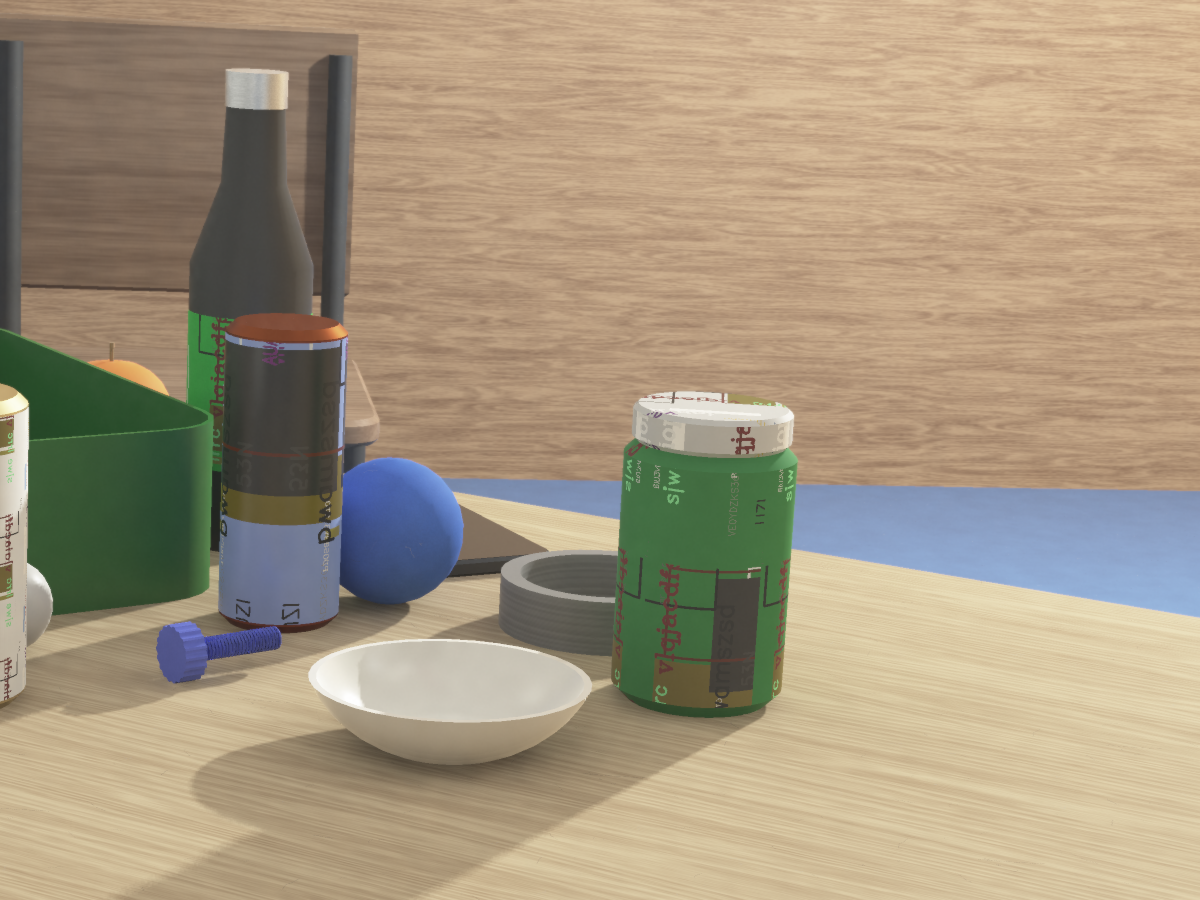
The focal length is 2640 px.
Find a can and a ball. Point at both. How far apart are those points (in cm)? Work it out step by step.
Can: at (282, 471), depth ≈ 113.0 cm
Ball: at (397, 531), depth ≈ 117.0 cm
Gap in the image plane ≈ 5.4 cm
Depth gap = 117.0 − 113.0 = 4.0 cm
Total distance = √(gap in the image plane² + depth gap²) = √(5.4² + 4.0²) = 6.7 cm
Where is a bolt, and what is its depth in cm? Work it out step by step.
Pixel: (195, 650)
Edge pixels: (157, 656), (280, 636)
Span in pixels = √((280 − 157)² + (656 − 636)²) = 125 px
True span ≈ 5.3 cm
Depth = focal length × true span ÷ span in pixels = 2640 × 5.3 ÷ 125 = 111.9 cm
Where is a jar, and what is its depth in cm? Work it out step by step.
Pixel: (704, 554)
Edge pixels: (692, 716), (715, 392)
Span in pixels = √((715 − 692)² + (716 − 392)²) = 325 px
True span ≈ 13.2 cm
Depth = focal length × true span ÷ span in pixels = 2640 × 13.2 ÷ 325 = 107.2 cm
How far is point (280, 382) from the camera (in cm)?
112.2
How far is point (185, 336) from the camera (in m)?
4.535
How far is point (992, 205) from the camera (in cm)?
472.2
